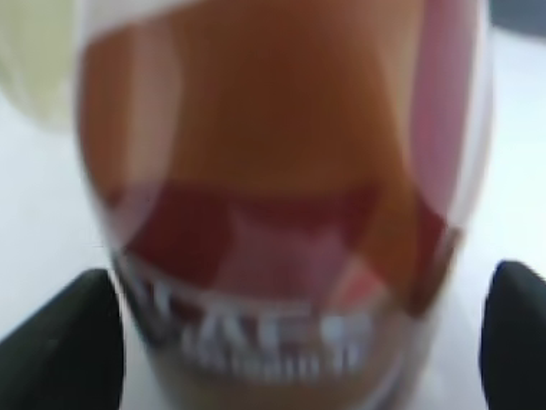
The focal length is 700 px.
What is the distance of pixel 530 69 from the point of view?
7.90 inches

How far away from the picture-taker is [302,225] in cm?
8.1

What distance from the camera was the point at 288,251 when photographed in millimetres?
83

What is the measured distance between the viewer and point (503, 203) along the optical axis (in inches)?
6.77

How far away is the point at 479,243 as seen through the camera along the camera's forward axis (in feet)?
0.54

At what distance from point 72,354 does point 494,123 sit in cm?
13.1

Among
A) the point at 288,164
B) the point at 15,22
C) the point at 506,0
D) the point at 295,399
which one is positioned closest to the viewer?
the point at 288,164

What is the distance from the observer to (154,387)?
148mm

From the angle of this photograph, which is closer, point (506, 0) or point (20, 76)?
point (20, 76)

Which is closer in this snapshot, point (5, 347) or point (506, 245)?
point (5, 347)

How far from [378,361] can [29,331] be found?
0.162ft

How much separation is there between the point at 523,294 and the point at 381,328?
0.02 meters

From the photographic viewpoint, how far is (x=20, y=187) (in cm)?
17.9

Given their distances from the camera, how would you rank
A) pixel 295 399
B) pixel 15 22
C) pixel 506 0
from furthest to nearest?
pixel 506 0, pixel 15 22, pixel 295 399

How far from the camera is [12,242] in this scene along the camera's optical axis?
17.0 centimetres

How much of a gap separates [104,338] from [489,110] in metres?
0.12

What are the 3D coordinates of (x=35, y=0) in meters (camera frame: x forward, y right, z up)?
(0.148, -0.049, 0.042)

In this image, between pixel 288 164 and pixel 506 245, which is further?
pixel 506 245

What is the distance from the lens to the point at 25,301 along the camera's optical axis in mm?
160

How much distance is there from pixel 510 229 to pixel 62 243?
0.349 feet

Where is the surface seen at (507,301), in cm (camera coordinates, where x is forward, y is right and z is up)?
(10.6, 3.6, -1.5)

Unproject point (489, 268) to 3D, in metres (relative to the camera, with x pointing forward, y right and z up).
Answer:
(0.161, 0.050, -0.015)
